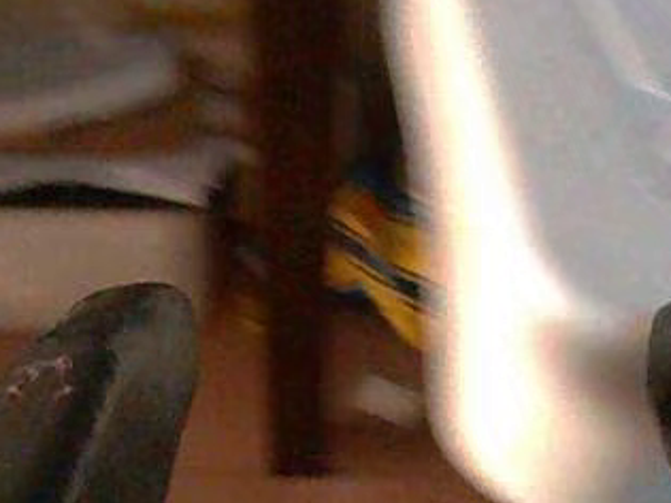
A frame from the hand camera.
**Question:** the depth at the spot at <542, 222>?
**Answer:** 5.0 in.

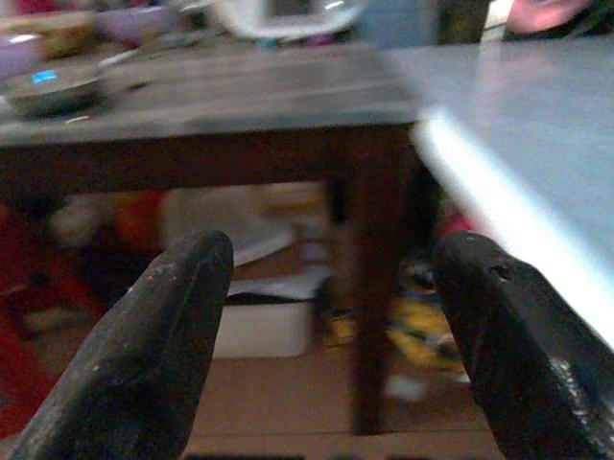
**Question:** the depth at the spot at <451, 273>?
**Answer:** 3.6 in.

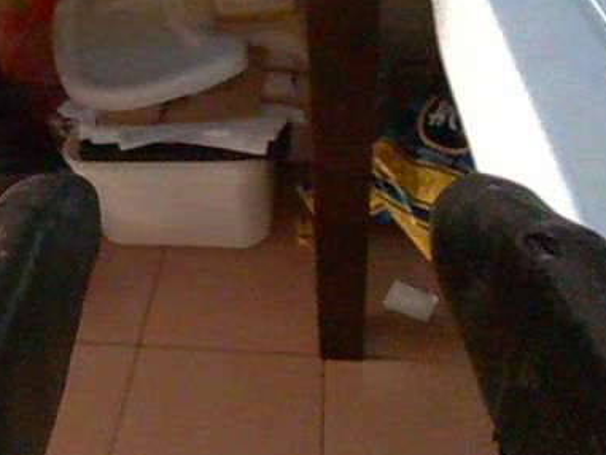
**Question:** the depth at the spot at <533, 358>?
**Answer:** 3.1 in.

